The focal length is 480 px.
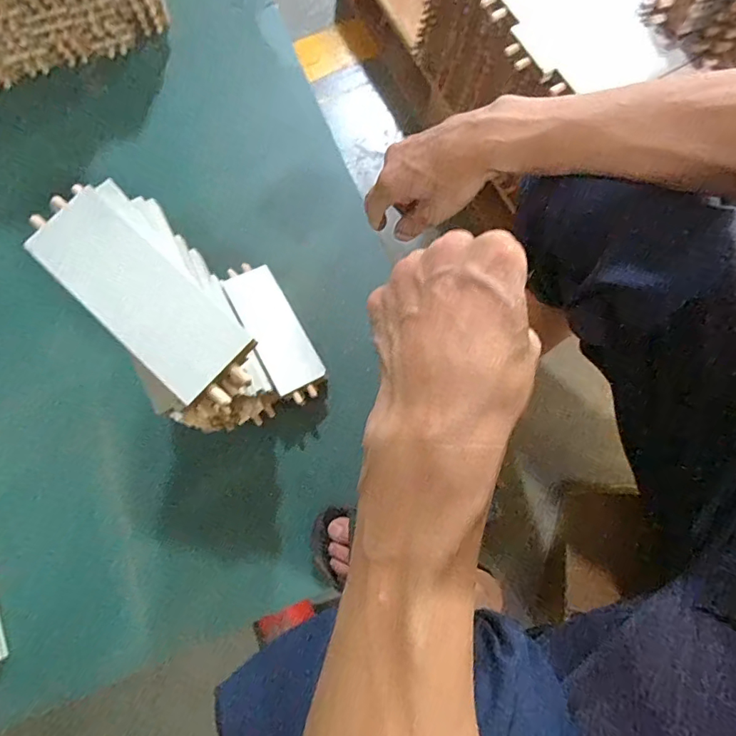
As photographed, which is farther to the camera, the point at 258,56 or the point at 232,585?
the point at 258,56

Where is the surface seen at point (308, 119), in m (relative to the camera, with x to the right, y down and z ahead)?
(-0.097, -0.403, 0.784)

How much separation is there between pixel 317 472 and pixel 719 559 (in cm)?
44.7

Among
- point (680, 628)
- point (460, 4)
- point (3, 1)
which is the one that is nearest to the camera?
point (680, 628)

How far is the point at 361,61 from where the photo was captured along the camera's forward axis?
38.04 inches

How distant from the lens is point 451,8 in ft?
2.086

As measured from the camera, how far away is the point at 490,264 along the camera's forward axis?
205mm

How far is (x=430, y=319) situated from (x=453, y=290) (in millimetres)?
16

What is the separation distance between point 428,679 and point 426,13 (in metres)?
0.816

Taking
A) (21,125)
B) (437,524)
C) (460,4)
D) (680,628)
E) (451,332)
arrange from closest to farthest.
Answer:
(437,524) → (451,332) → (680,628) → (460,4) → (21,125)

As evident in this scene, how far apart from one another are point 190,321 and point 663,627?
1.306 feet

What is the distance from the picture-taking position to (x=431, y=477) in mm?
185

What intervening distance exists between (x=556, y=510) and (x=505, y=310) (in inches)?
25.60

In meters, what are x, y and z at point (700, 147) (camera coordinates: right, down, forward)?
(0.196, -0.130, 0.284)

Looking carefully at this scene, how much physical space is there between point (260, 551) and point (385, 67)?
895 mm

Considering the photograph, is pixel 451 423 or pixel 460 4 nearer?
pixel 451 423

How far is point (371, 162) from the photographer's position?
0.893 meters

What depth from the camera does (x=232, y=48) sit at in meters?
0.793

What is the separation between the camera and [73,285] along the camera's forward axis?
350mm

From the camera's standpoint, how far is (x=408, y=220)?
1.391 ft

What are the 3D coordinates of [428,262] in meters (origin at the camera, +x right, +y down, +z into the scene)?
(0.028, -0.047, 0.218)

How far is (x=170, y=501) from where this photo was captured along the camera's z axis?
64.2 cm

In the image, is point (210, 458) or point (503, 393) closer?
point (503, 393)
